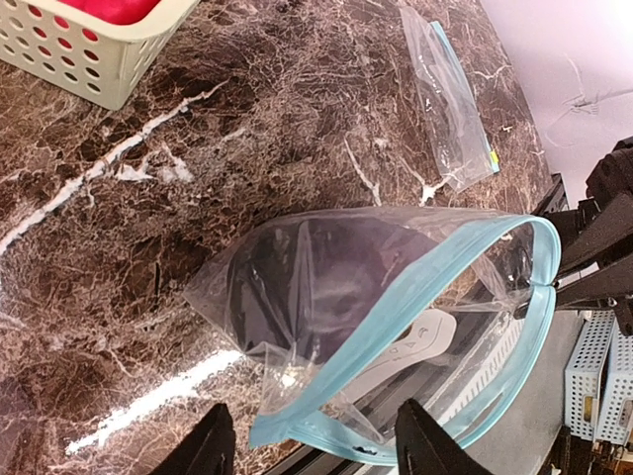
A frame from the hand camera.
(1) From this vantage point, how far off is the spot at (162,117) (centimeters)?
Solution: 18
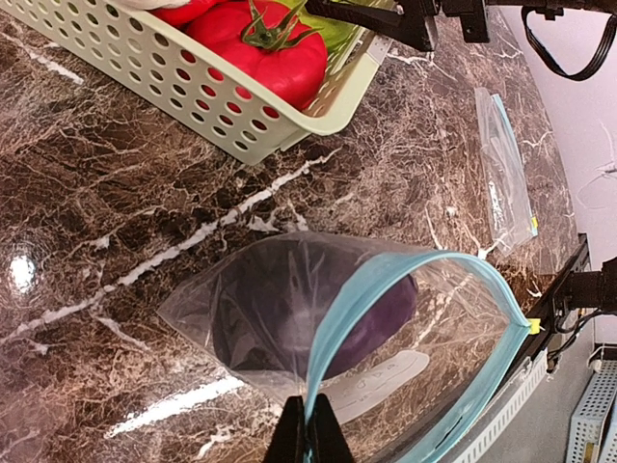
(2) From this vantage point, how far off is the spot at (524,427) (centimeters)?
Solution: 34
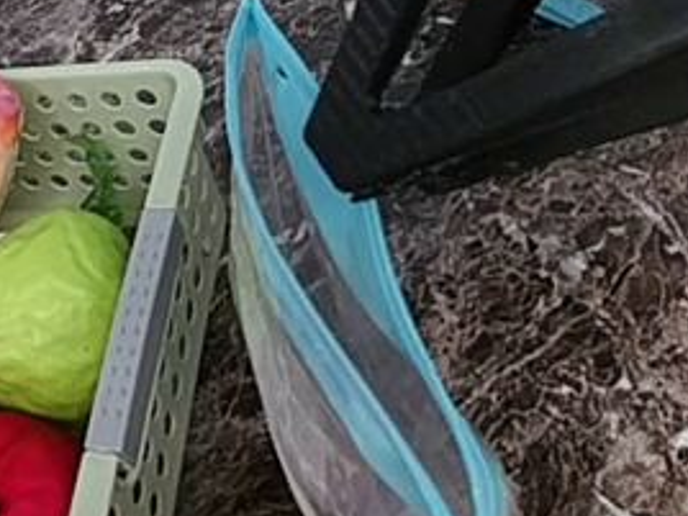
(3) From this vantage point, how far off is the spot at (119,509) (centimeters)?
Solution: 25
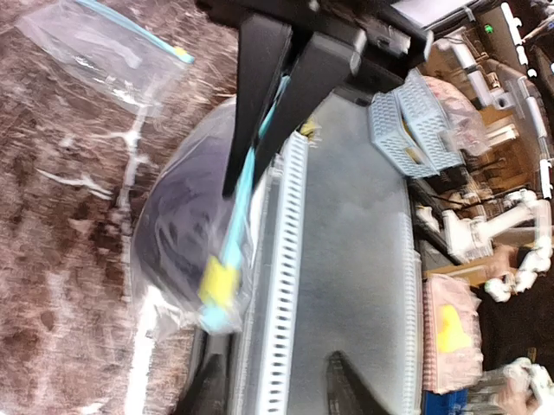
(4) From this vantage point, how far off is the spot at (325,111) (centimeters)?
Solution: 54
